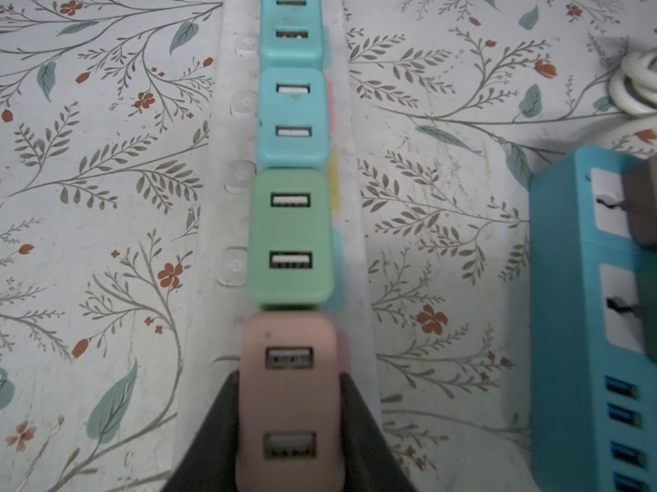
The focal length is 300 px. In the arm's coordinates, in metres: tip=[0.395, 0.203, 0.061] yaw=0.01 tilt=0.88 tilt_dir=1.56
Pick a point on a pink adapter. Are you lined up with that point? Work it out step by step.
Pink adapter: pixel (289, 398)
Where the gripper would land if lowered vertically: (287, 389)
Gap right in the picture ≈ 0.000 m
Gap up in the picture ≈ 0.000 m
Picture right, in the arm's axes = (cos(yaw), sin(yaw)) = (cos(0.01), sin(0.01)) = (1.000, 0.010)
Picture up, in the arm's axes = (-sin(yaw), cos(yaw)) = (-0.010, 1.000)
Move = gap right × picture right + gap up × picture up = 0.000 × (1.000, 0.010) + 0.000 × (-0.010, 1.000) = (0.000, 0.000) m
Target = tip + move = (0.395, 0.203) + (0.000, 0.000) = (0.395, 0.203) m
Distance to move = √(0.000² + 0.000²) = 0.000 m
Lined up (within 0.02 m)? 0.000 < 0.02, so yes
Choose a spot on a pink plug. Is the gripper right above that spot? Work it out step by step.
Pink plug: pixel (289, 328)
Where the gripper would land if lowered vertically: (287, 389)
Gap right in the picture ≈ 0.000 m
Gap up in the picture ≈ 0.015 m
Picture right, in the arm's axes = (cos(yaw), sin(yaw)) = (cos(0.01), sin(0.01)) = (1.000, 0.010)
Picture up, in the arm's axes = (-sin(yaw), cos(yaw)) = (-0.010, 1.000)
Move = gap right × picture right + gap up × picture up = 0.000 × (1.000, 0.010) + 0.015 × (-0.010, 1.000) = (0.000, 0.015) m
Target = tip + move = (0.395, 0.203) + (0.000, 0.015) = (0.395, 0.218) m
Distance to move = √(0.000² + 0.015²) = 0.015 m
Lined up (within 0.02 m)? 0.015 < 0.02, so yes
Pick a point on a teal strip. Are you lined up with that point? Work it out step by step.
Teal strip: pixel (563, 351)
Where the gripper would land if lowered vertically: (287, 389)
Gap right in the picture ≈ 0.125 m
Gap up in the picture ≈ 0.010 m
Picture right, in the arm's axes = (cos(yaw), sin(yaw)) = (cos(0.01), sin(0.01)) = (1.000, 0.010)
Picture up, in the arm's axes = (-sin(yaw), cos(yaw)) = (-0.010, 1.000)
Move = gap right × picture right + gap up × picture up = 0.125 × (1.000, 0.010) + 0.010 × (-0.010, 1.000) = (0.125, 0.011) m
Target = tip + move = (0.395, 0.203) + (0.125, 0.011) = (0.520, 0.214) m
Distance to move = √(0.125² + 0.011²) = 0.125 m
Lined up (within 0.02 m)? 0.125 ≥ 0.02, so no
